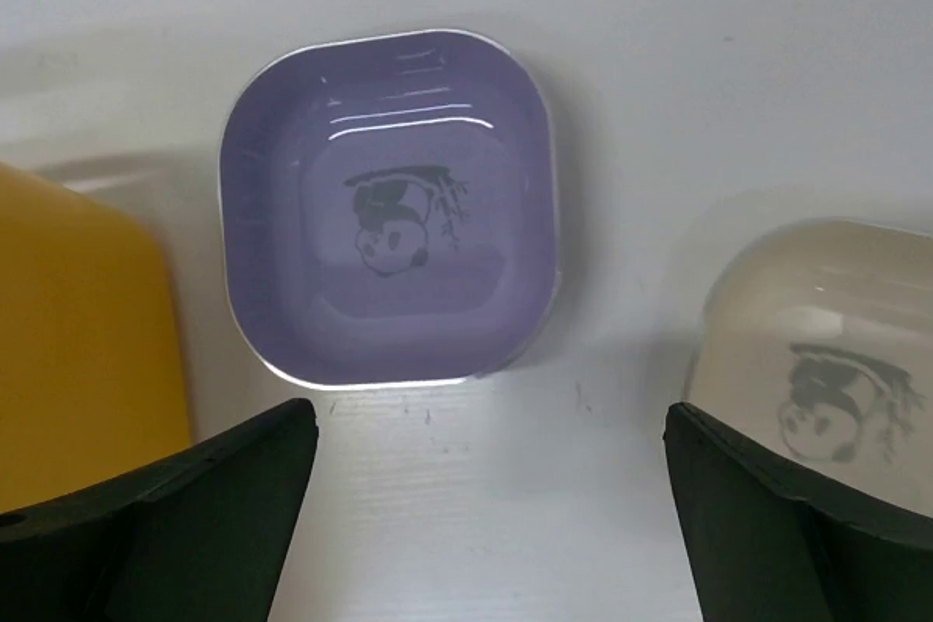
**Question:** What about the purple plate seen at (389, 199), within 9.5 cm of the jaw tips?
**Answer:** No

